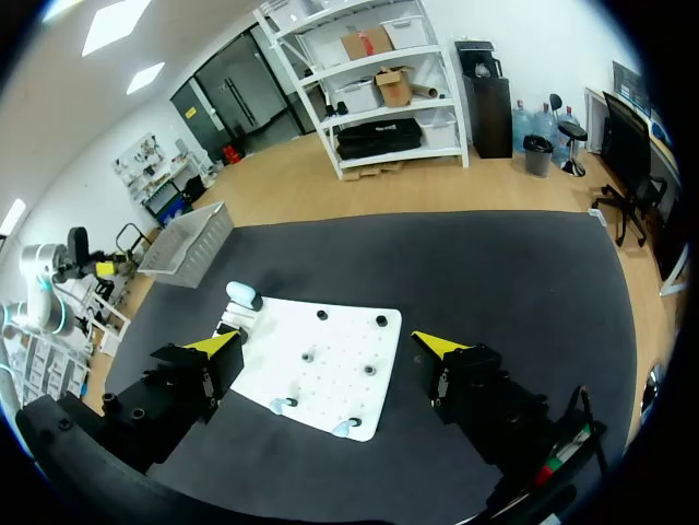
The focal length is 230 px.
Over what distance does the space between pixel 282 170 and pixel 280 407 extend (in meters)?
2.979

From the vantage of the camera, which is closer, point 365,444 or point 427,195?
point 365,444

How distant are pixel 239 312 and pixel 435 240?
337 mm

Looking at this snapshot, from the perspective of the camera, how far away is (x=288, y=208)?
2078 millimetres

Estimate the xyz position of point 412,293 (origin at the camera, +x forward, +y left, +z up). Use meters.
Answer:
(0.282, -0.099, -0.049)

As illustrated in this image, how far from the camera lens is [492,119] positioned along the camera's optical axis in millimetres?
1261

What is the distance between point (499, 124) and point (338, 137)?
1.418 m

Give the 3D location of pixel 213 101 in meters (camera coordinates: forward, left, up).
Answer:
(3.185, 2.269, 2.891)

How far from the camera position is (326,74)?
1344 mm

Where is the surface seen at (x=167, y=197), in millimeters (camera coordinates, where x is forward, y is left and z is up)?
(3145, 2877, 999)

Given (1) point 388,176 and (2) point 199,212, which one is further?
(1) point 388,176

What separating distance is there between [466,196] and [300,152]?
2.396 metres

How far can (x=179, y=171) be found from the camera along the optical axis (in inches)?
136.85

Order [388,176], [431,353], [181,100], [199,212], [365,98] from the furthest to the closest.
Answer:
[181,100] → [388,176] → [365,98] → [199,212] → [431,353]

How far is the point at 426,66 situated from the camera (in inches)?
51.49

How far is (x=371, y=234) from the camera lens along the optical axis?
379 mm

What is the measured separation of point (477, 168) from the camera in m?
1.494

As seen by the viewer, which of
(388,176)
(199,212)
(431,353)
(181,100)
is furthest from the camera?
(181,100)

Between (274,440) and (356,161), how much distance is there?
6.715ft

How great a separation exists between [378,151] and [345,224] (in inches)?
66.28

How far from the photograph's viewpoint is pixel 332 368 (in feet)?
0.824

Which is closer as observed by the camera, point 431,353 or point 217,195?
point 431,353

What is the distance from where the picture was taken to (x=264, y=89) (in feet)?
9.768
